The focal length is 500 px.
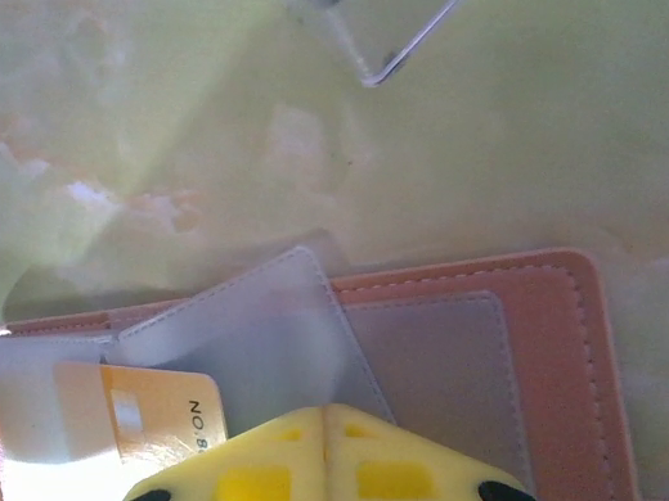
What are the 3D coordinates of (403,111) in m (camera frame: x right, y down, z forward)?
(0.012, -0.025, 0.090)

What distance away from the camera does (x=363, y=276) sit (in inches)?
3.78

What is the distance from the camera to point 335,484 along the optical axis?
65 mm

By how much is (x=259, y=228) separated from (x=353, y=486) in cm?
5.6

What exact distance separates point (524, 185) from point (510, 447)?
4.5cm

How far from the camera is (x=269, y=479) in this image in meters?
0.07

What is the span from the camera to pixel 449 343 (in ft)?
0.30

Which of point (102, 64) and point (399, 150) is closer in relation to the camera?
point (399, 150)

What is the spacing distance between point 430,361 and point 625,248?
3.7 cm

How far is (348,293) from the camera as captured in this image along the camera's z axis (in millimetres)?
97

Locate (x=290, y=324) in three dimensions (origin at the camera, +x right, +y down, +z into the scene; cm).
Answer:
(-0.9, 1.5, 10.1)

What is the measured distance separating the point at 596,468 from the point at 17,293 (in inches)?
5.66

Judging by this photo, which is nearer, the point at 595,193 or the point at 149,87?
the point at 595,193

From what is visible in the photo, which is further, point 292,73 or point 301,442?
point 292,73

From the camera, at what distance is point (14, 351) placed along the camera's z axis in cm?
13.0

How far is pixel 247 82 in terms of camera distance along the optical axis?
102 mm

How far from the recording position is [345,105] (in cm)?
9.4

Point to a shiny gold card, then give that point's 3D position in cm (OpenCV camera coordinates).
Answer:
(162, 407), at (-3.8, 3.5, 11.1)
